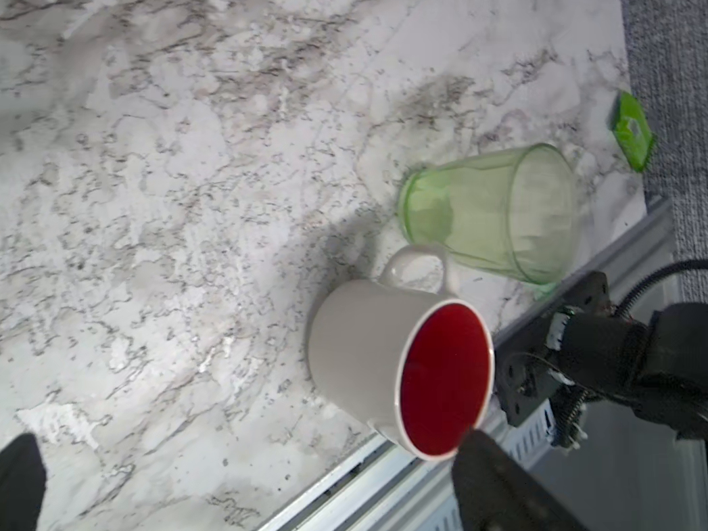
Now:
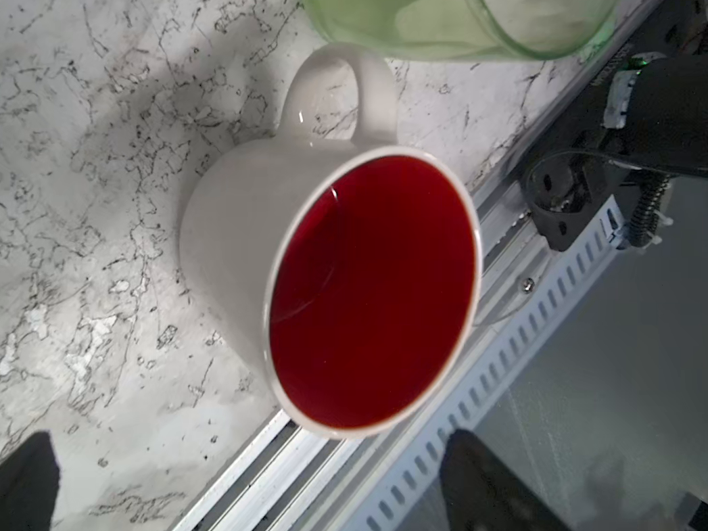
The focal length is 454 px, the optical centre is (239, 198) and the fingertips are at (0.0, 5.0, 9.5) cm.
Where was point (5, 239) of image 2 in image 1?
[230, 289]
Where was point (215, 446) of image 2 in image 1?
[286, 483]
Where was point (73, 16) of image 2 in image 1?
[298, 185]
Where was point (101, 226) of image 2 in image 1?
[275, 300]
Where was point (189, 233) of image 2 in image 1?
[320, 321]
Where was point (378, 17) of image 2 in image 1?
[445, 236]
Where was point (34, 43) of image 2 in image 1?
[278, 192]
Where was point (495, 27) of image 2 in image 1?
[514, 257]
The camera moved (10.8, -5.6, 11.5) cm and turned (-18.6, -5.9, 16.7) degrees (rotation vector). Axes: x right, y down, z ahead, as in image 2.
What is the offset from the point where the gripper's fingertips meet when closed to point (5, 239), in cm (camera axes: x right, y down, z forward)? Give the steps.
Same point in image 1: (230, 289)
Lens distortion: small
With the camera's turn undone = (230, 289) rotated by (18.6, 5.9, -16.7) degrees = (281, 134)
Disparity in x = 281 - 5 = 276 px
Pixels from centre = 281 - 239 = 42 px
Depth = (focal length * move right - pixels from centre * move ahead) / disparity = (454 * 10.8 - 42 * 11.5) / 276 = (4903.2 - 483) / 276 = 4420.2 / 276 = 16.0 cm
Right of the camera = (x - centre x) * depth / focal length = (5 - 239) * 16.0 / 454 = -8.2 cm
Down from the camera = (y - centre y) * depth / focal length = (239 - 198) * 16.0 / 454 = 1.4 cm
Offset = (right, down, depth) - fingertips = (-8.2, 1.4, 16.0) - (0.0, 5.0, 9.5) = (-8.2, -3.6, 6.5) cm
Between the fingers? no
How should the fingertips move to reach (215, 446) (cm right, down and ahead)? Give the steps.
Same point in image 1: (286, 483)
Lens distortion: small
With the camera's turn undone = (286, 483) rotated by (18.6, 5.9, -16.7) degrees = (377, 285)
Disparity in x = 377 - 215 = 162 px
Pixels from centre = 377 - 239 = 138 px
Depth = (focal length * move right - pixels from centre * move ahead) / disparity = (454 * 10.8 - 138 * 11.5) / 162 = (4903.2 - 1587) / 162 = 3316.2 / 162 = 20.5 cm
Right of the camera ≈ -1.1 cm
Down from the camera ≈ 10.6 cm
Offset = (right, down, depth) - fingertips = (-1.1, 10.6, 20.5) - (0.0, 5.0, 9.5) = (-1.1, 5.6, 11.0) cm
Between the fingers? no
